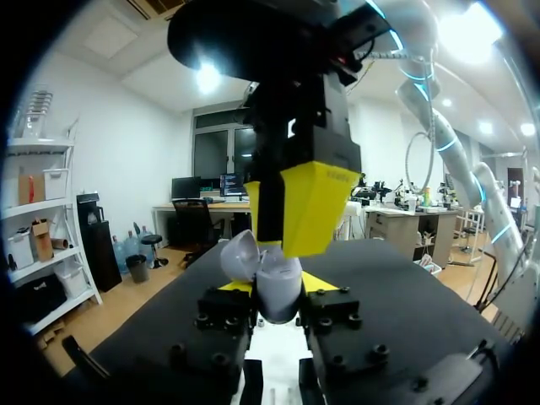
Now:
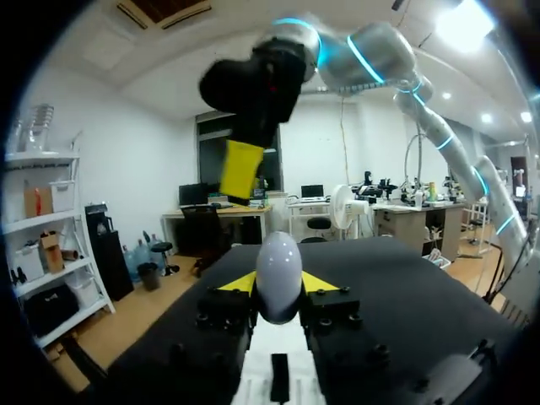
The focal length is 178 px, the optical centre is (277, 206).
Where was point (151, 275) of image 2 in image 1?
[139, 267]
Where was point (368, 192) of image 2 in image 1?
[361, 194]
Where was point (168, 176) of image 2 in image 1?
[162, 169]
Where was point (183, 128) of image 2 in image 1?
[180, 121]
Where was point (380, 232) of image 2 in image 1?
[371, 235]
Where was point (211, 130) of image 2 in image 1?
[208, 124]
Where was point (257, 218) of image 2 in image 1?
[248, 214]
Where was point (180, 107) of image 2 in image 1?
[177, 99]
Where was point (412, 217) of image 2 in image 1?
[404, 221]
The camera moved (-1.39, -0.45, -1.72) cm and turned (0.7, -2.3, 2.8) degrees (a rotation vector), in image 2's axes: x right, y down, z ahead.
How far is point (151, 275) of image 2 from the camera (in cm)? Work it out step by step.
In image 1: (139, 267)
Lens distortion: too large to triangulate
Depth by eye ≈ 143.9 cm
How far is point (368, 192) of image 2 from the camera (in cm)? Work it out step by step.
In image 1: (361, 194)
Lens distortion: too large to triangulate
Depth by eye ≈ 162.5 cm
